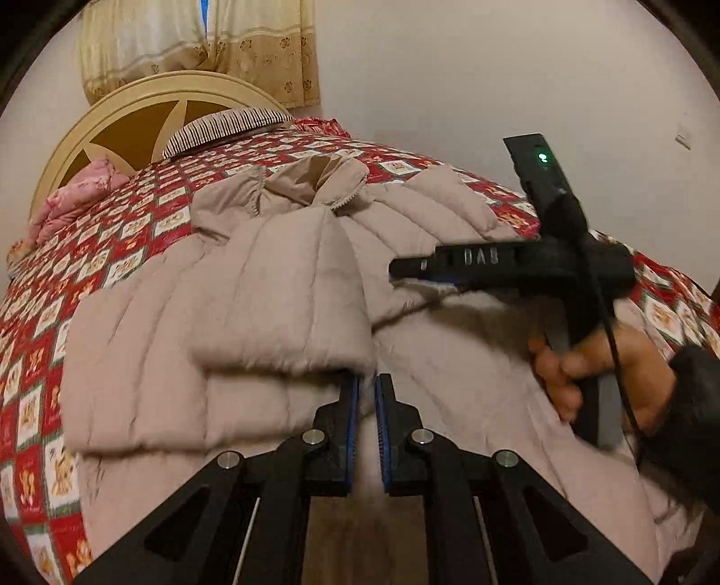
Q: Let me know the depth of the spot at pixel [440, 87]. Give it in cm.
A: approx. 112.9cm
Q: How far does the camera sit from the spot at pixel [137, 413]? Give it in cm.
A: approx. 9.5cm
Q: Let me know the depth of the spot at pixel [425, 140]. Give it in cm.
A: approx. 144.7cm
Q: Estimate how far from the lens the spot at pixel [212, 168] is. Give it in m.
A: approx. 0.637m
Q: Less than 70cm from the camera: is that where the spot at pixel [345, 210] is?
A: yes
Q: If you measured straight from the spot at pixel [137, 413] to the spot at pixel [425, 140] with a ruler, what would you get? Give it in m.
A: approx. 1.799m
